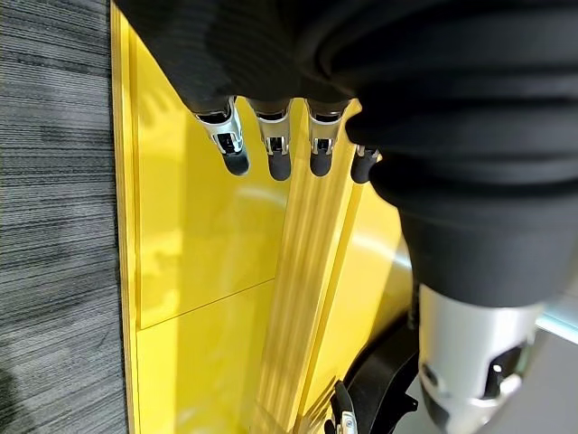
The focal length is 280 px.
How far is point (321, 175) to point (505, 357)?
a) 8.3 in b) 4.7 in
b) 4.7 in

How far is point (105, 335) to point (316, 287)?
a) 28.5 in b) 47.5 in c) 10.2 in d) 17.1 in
a) 28.5 in

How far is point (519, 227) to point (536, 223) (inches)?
0.1 in.

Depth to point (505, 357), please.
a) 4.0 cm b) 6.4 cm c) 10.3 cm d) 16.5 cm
b) 6.4 cm

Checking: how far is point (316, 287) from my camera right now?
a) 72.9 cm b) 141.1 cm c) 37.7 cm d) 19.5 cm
d) 19.5 cm

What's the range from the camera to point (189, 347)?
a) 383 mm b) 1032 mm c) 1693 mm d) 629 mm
d) 629 mm

